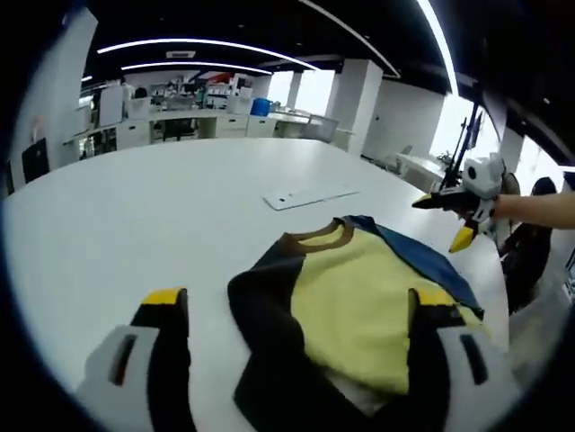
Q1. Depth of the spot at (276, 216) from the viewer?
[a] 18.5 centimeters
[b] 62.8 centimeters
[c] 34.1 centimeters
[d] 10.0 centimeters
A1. [c] 34.1 centimeters

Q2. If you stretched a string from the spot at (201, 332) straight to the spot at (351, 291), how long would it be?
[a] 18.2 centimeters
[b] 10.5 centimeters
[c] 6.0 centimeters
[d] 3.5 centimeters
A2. [a] 18.2 centimeters

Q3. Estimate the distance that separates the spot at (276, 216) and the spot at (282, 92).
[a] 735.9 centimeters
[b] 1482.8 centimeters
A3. [a] 735.9 centimeters

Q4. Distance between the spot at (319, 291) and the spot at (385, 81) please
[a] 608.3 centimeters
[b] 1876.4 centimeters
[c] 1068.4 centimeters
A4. [a] 608.3 centimeters

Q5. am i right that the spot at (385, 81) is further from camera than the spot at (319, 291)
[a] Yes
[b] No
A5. [a] Yes

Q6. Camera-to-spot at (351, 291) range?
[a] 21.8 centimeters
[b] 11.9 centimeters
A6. [a] 21.8 centimeters

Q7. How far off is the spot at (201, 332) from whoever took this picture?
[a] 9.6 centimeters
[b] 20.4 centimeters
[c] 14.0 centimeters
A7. [c] 14.0 centimeters

